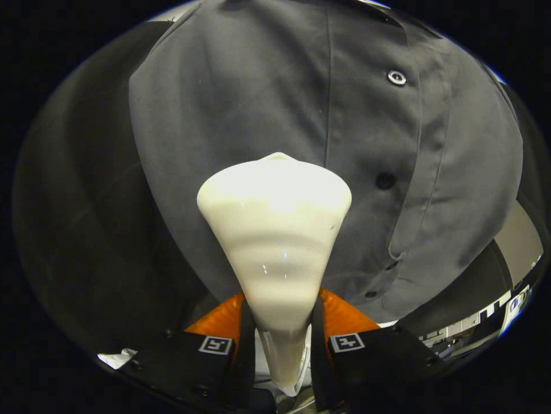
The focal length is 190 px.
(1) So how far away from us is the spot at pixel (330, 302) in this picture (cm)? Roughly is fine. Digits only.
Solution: 11
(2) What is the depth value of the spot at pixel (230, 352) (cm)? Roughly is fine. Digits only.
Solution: 5
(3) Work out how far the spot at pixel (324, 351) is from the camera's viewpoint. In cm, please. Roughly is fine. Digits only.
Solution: 6
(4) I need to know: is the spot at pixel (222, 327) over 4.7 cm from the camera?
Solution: Yes.
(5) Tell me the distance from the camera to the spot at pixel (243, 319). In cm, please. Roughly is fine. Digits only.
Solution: 9
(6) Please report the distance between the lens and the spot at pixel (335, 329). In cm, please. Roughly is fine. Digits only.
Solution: 7
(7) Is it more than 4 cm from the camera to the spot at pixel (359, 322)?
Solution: Yes.
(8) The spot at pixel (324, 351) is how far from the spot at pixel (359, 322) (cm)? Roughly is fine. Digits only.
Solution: 3
